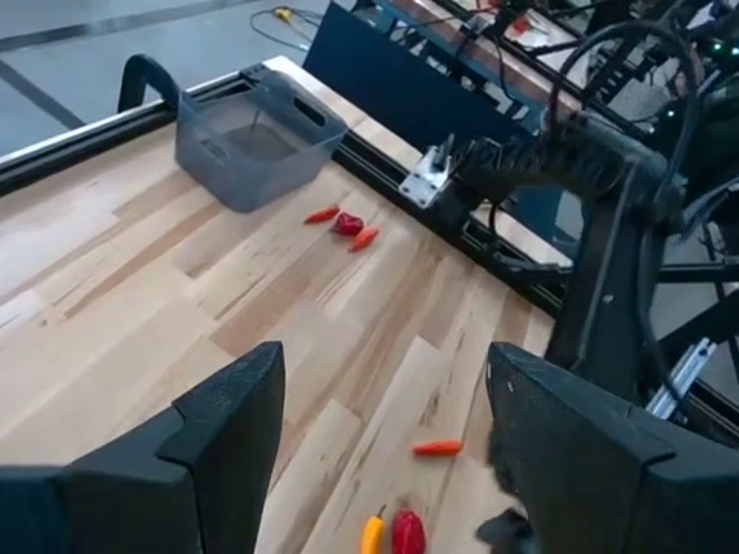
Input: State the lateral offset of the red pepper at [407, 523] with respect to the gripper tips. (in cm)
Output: 4.0cm right.
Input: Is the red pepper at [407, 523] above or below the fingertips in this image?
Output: Below.
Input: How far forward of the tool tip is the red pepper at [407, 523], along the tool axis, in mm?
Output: About 227mm.
